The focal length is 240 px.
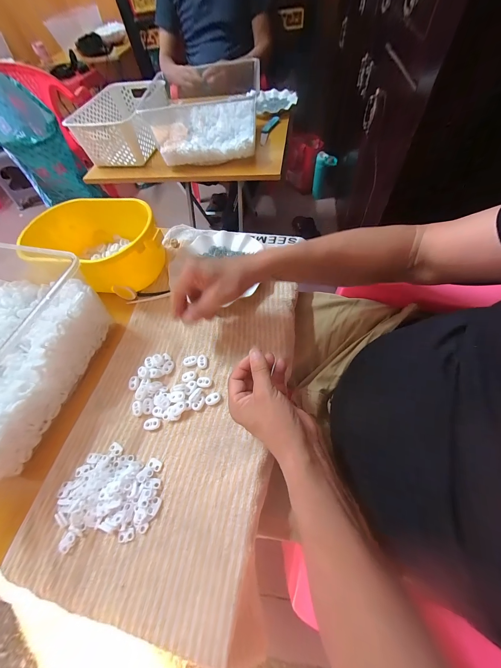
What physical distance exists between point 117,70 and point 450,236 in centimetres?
237.5

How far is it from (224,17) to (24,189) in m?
1.600

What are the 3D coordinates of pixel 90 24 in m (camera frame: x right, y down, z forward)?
(-1.041, -2.020, 1.558)

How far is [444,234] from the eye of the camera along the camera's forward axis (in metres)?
0.289

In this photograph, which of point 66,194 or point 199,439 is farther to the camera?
point 66,194

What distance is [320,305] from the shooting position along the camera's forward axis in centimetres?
45.6

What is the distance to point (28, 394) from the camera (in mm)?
299

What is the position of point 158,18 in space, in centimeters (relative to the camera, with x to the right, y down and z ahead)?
(-39.2, -135.3, 102.4)

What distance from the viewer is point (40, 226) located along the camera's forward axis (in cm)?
46.2

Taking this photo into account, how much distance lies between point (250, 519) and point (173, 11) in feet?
5.701

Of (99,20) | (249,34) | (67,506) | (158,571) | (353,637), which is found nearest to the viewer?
(353,637)

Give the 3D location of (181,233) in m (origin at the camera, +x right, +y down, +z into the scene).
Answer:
(-0.154, -0.224, 0.534)

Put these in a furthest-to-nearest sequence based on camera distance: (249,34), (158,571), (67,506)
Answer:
(249,34)
(67,506)
(158,571)

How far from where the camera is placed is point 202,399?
0.344 m

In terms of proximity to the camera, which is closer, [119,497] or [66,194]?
[119,497]

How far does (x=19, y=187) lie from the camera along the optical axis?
1.622m

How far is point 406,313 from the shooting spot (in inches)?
15.98

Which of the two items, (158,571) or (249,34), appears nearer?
(158,571)

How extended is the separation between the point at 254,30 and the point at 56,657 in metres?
2.262

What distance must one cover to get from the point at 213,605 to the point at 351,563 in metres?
0.152

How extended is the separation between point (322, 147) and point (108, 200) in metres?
1.378

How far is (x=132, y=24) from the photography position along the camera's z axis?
119.6 cm

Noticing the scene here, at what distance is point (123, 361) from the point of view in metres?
0.394
